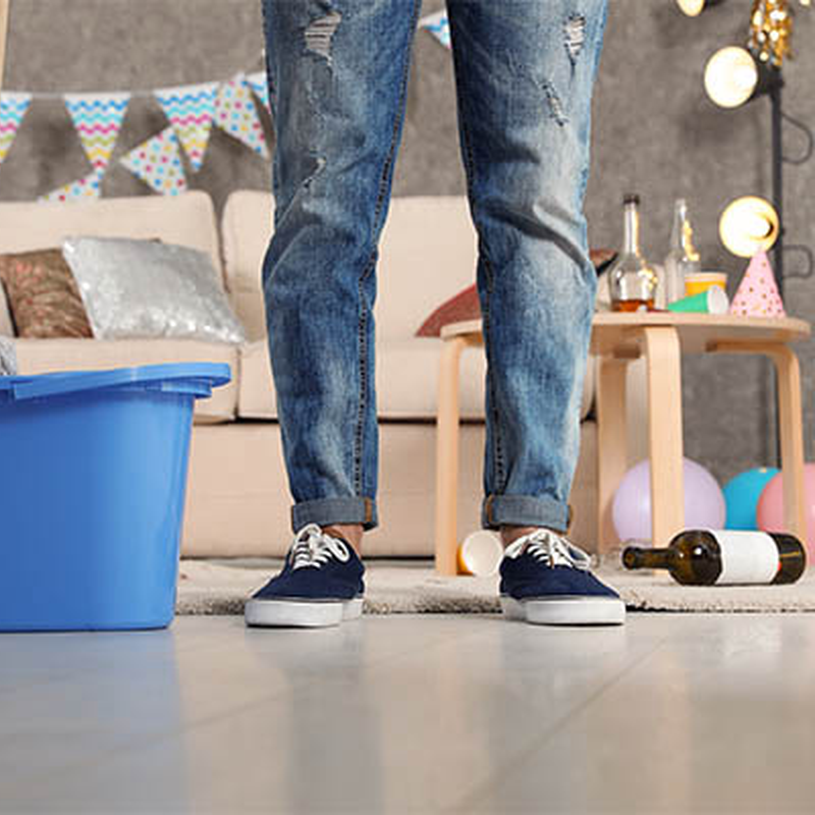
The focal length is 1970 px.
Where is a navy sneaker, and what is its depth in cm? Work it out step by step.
Pixel: (555, 583)
Edge pixels: (504, 559), (624, 620)
Size in pixels = sqrt((624 - 504)^2 + (620 - 559)^2) = 135 px
Physical size ≈ 16.3 cm
Distance = focal length * physical size / size in pixels = 1970 * 16.3 / 135 = 237.9 cm
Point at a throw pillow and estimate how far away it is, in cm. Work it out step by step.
Pixel: (471, 300)
Edge pixels: (414, 335), (614, 253)
Size in pixels = sqrt((614 - 414)^2 + (335 - 253)^2) = 216 px
Physical size ≈ 45.9 cm
Distance = focal length * physical size / size in pixels = 1970 * 45.9 / 216 = 418.6 cm
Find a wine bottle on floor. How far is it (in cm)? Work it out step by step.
Pixel: (724, 557)
Edge pixels: (622, 557), (803, 557)
Size in pixels = 803 - 622 = 181 px
Physical size ≈ 26.6 cm
Distance = focal length * physical size / size in pixels = 1970 * 26.6 / 181 = 289.5 cm
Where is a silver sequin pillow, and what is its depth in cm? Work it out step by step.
Pixel: (149, 290)
Edge pixels: (66, 259), (239, 320)
Size in pixels = sqrt((239 - 66)^2 + (320 - 259)^2) = 183 px
Physical size ≈ 40.6 cm
Distance = focal length * physical size / size in pixels = 1970 * 40.6 / 183 = 437.1 cm
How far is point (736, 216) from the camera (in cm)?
487.5
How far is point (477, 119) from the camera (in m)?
2.485
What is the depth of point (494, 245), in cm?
248.6
